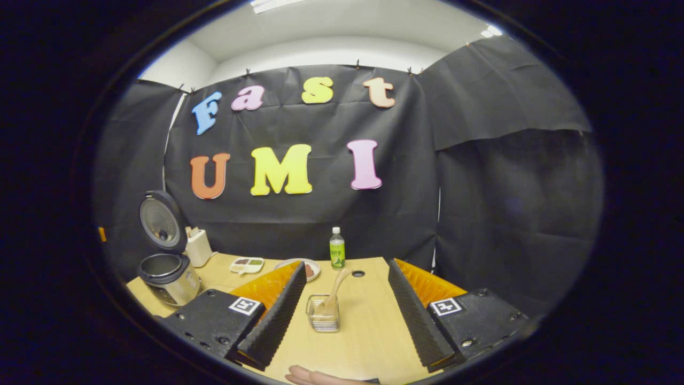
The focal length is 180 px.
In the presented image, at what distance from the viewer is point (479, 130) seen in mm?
567

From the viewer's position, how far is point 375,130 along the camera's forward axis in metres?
0.94

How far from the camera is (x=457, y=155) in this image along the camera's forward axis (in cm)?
78.2

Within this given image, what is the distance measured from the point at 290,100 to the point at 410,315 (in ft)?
3.87

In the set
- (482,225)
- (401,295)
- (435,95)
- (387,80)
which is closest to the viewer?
(401,295)

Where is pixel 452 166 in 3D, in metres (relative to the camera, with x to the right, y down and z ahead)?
(0.617, -0.189, 0.832)

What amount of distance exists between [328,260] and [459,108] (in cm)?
123.6

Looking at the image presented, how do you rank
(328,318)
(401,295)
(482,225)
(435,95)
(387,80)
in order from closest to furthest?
(401,295) < (328,318) < (482,225) < (435,95) < (387,80)

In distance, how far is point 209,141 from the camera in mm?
815

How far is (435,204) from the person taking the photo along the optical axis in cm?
95.9

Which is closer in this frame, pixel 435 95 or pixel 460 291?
pixel 460 291

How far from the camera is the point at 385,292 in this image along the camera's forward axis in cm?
49.3

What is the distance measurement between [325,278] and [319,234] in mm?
355

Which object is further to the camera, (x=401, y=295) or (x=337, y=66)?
(x=337, y=66)

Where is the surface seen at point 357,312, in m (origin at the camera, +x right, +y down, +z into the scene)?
(0.040, 0.386, 0.397)

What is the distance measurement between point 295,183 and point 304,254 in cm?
46.1

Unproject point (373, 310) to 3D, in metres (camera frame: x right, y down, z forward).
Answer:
(0.088, 0.385, 0.400)

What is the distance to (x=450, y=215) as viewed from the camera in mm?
865

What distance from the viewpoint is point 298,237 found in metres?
0.92

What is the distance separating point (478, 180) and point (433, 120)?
52.2cm

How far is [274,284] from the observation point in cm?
9.7

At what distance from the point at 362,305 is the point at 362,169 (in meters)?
0.75

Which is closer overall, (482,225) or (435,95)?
(482,225)
